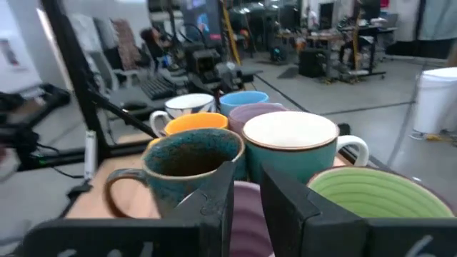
the dark mug located at (183, 157) left-right relation to gripper = left
end effector tip to the blue mug located at (237, 99) distance (centimeters) = 35
